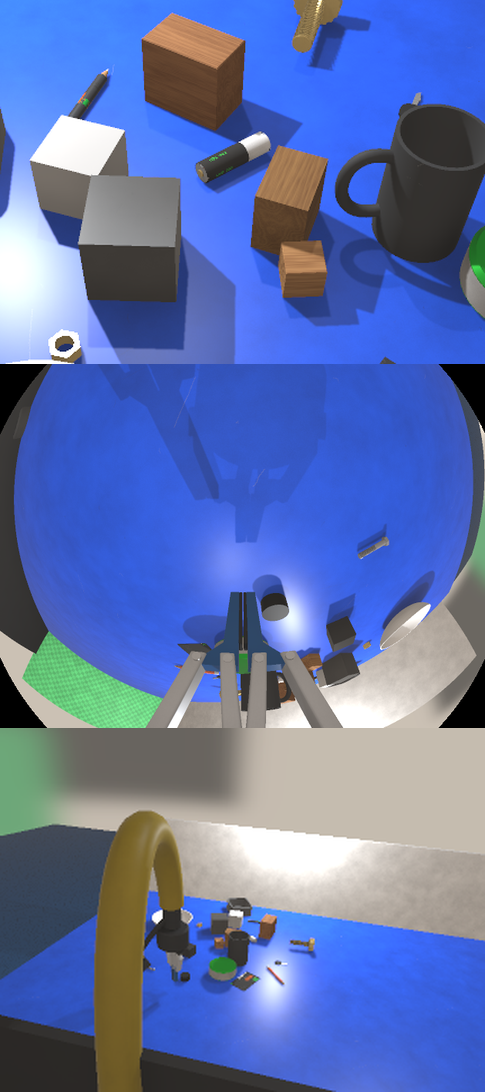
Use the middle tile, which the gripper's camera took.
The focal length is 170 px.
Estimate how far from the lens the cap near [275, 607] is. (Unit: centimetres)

The cap near [275, 607] sits about 15.2 cm away.

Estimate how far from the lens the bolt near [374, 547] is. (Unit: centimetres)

The bolt near [374, 547] sits about 13.2 cm away.

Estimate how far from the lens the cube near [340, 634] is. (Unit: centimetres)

The cube near [340, 634] sits about 18.1 cm away.

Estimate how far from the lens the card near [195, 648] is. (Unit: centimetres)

The card near [195, 648] sits about 23.0 cm away.

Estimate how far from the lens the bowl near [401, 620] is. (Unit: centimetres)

The bowl near [401, 620] sits about 18.9 cm away.

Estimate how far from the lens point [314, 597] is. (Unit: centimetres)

Point [314, 597] sits about 17.1 cm away.

